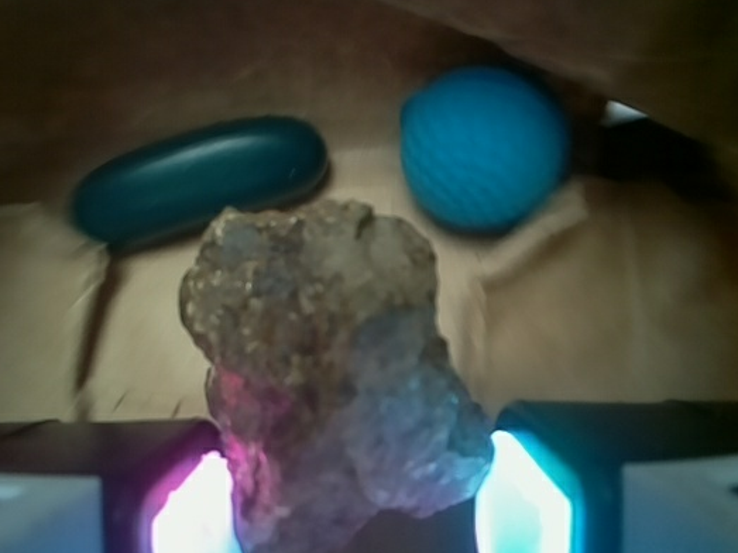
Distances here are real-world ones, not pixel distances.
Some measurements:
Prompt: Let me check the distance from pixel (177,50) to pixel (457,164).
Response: 7.4 centimetres

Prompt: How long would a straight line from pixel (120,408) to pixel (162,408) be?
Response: 1.2 centimetres

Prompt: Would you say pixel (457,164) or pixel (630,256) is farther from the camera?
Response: Pixel (630,256)

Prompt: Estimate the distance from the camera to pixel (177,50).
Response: 11.1 centimetres

